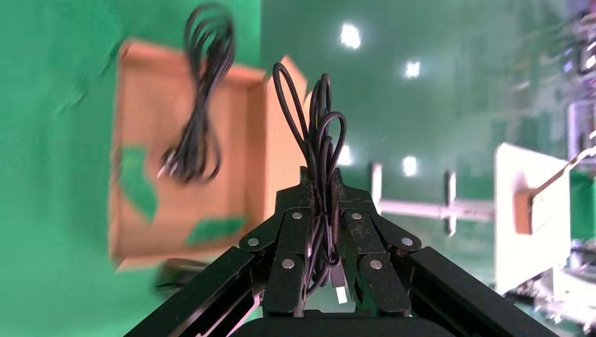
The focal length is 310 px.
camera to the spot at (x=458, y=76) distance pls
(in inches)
76.7 inches.
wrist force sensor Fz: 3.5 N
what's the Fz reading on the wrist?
3.5 N
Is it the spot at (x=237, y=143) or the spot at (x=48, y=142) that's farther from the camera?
The spot at (x=237, y=143).
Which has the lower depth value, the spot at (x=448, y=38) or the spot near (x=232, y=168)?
The spot near (x=232, y=168).
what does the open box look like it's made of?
Brown cardboard
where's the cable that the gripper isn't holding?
It's lying partly in the open box, with one end sticking out past the edge.
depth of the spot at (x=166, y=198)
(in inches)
15.7 inches.
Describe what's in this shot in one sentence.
A black gripper holds a bundled dark cable above a green surface, with an open brown box and another bundled cable below it.
